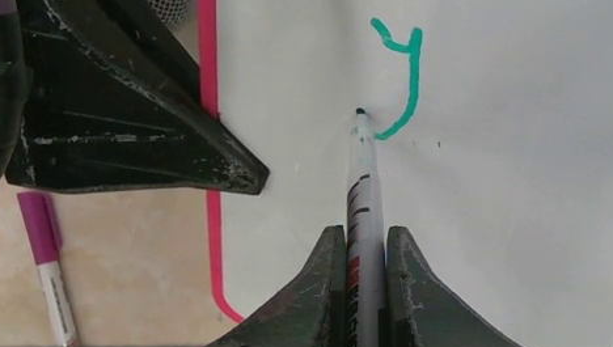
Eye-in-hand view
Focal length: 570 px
Operator: From where the camera stands, is the surface at (142, 56) or the white marker at (360, 187) closer?
Robot: The white marker at (360, 187).
Operator: From where the camera stands, is the surface at (384, 88) or the surface at (41, 236) closer?
Robot: The surface at (384, 88).
Operator: From where the camera stands, is the surface at (430, 75) or the surface at (178, 32) closer?
Robot: The surface at (430, 75).
Operator: From where the camera stands, is the surface at (384, 85) or the surface at (66, 161) closer?
Robot: The surface at (384, 85).
